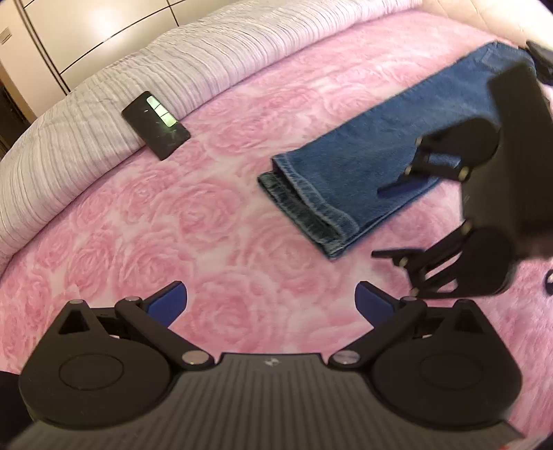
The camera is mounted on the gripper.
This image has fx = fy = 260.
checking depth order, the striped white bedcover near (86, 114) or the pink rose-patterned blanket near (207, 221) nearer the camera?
The pink rose-patterned blanket

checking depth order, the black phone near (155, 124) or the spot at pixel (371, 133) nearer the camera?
The spot at pixel (371, 133)

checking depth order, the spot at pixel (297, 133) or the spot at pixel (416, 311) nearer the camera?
The spot at pixel (416, 311)

